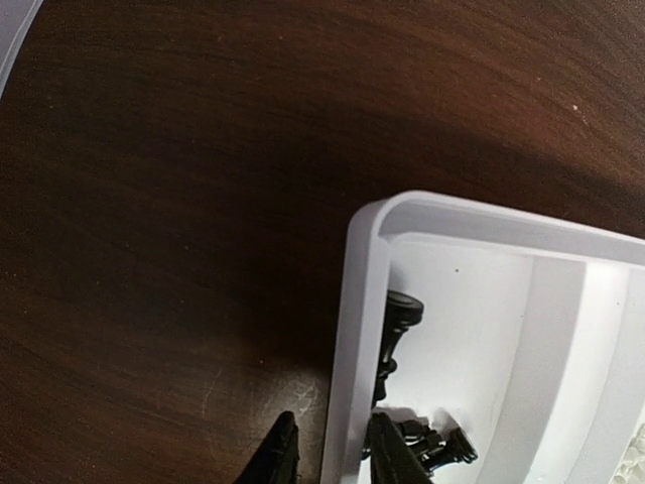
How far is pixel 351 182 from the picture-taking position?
12.1 cm

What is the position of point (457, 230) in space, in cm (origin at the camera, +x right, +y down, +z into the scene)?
(3.4, -0.6, 8.7)

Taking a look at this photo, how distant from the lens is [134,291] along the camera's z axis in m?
0.116

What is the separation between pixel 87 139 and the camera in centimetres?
10.8

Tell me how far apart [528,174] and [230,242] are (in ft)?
0.414

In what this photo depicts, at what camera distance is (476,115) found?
4.88 inches

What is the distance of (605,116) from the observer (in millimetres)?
132

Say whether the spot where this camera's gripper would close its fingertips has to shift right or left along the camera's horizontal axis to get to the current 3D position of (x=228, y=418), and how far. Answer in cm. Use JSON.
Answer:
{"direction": "left", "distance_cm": 4.3}

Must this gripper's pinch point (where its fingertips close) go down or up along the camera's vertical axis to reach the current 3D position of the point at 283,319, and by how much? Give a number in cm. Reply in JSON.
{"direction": "up", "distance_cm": 2.8}

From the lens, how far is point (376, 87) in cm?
11.9

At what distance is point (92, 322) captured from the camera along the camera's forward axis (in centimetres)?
11.4

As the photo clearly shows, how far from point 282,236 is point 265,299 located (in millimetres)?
24

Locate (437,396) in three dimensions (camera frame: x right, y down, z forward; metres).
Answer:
(0.044, 0.060, 0.128)

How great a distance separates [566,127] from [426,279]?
0.345ft

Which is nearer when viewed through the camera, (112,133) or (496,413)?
(112,133)

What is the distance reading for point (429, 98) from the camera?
0.398 feet

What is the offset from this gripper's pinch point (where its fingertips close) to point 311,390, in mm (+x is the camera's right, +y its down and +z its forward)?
(-9, 1, 33)

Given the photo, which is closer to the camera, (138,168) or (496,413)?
(138,168)

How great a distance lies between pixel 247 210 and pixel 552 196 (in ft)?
0.432

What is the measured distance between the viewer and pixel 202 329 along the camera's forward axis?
0.120m

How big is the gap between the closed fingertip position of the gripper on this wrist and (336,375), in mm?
32

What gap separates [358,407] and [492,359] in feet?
0.262

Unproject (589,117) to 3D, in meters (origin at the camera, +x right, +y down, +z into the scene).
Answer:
(0.132, -0.069, 0.131)

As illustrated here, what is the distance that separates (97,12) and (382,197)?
154 millimetres
